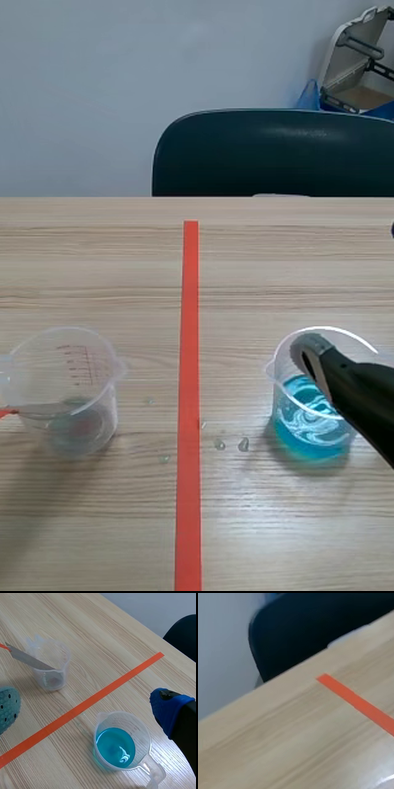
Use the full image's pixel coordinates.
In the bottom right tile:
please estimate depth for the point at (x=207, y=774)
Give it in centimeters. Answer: 47.2 centimeters
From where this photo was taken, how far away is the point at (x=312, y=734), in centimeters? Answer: 47.3 centimeters
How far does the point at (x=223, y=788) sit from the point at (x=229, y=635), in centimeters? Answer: 116.1 centimeters
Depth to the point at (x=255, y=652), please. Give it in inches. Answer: 26.0 inches
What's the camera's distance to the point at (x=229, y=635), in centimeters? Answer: 152.7 centimeters
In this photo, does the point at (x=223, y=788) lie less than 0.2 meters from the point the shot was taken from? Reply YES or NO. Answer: NO
